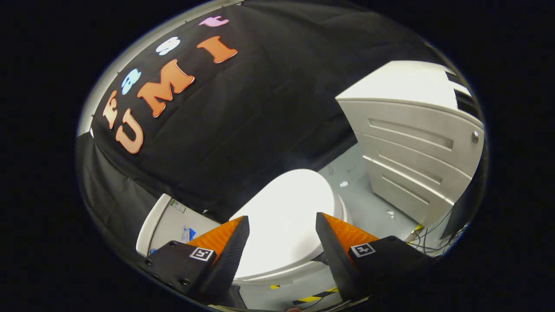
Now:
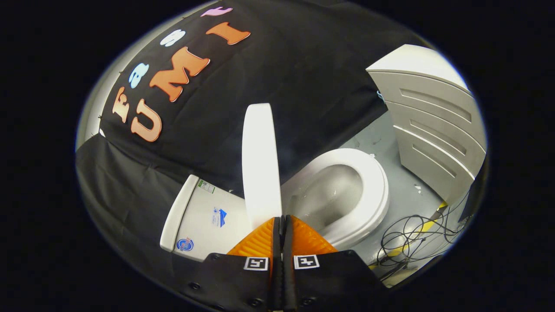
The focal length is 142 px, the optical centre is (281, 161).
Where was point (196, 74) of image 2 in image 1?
[179, 91]
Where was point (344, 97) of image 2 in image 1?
[321, 123]
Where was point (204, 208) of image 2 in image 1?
[174, 226]
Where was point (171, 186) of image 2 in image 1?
[148, 199]
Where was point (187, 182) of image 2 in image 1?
[160, 200]
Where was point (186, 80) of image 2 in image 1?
[170, 97]
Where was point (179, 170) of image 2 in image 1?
[156, 185]
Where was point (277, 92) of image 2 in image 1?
[254, 117]
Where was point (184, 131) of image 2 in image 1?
[164, 147]
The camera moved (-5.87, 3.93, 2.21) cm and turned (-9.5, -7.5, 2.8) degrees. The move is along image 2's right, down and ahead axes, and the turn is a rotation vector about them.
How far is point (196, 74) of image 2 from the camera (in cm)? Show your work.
Same point in image 1: (179, 91)
Lens distortion: too large to triangulate
Depth by eye ≈ 61.0 cm
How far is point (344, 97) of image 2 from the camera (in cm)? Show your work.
Same point in image 1: (321, 123)
Lens distortion: too large to triangulate
Depth by eye ≈ 87.9 cm
